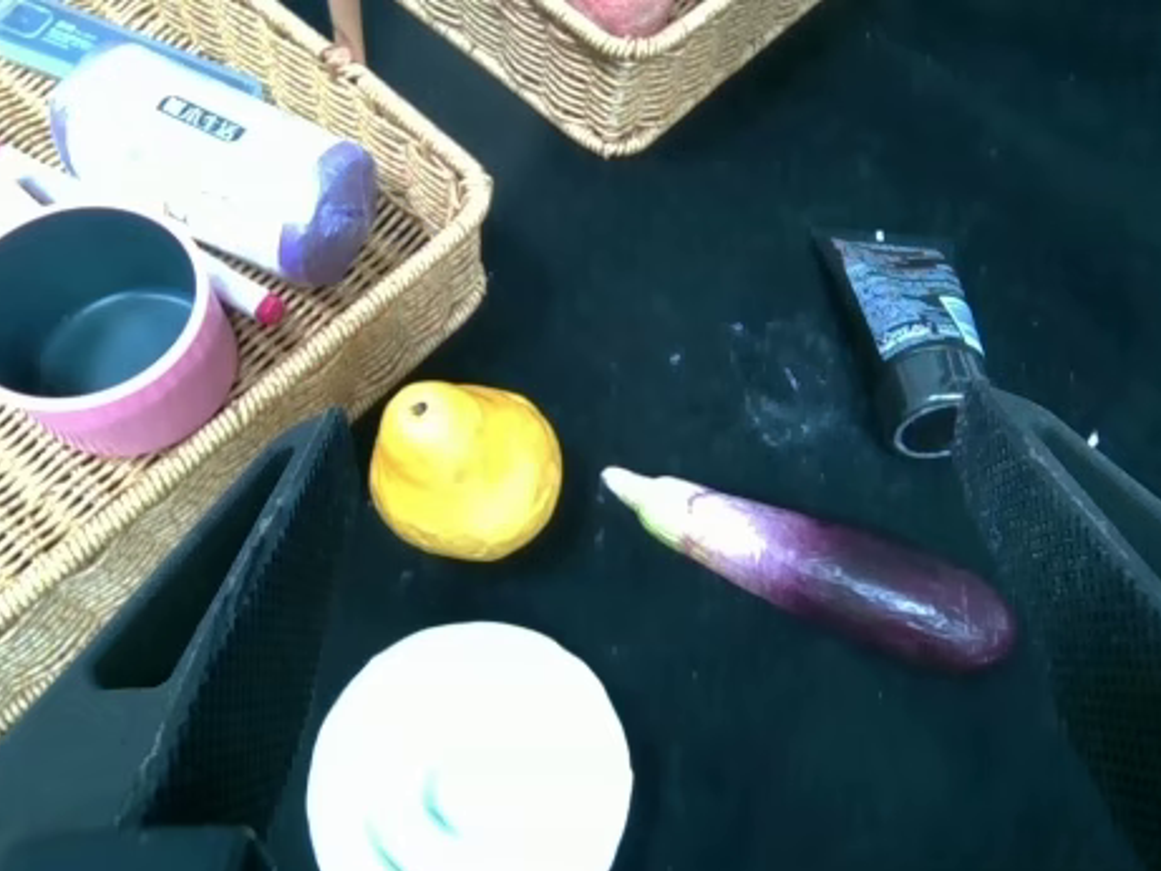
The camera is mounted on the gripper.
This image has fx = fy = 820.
the black squeeze tube at pixel <902, 303> grip opening: 0.052 metres.
the eggplant grip opening: 0.037 metres.
the eggplant estimated length: 0.168 metres.
the eggplant or the black squeeze tube at pixel <902, 303> in front: The eggplant.
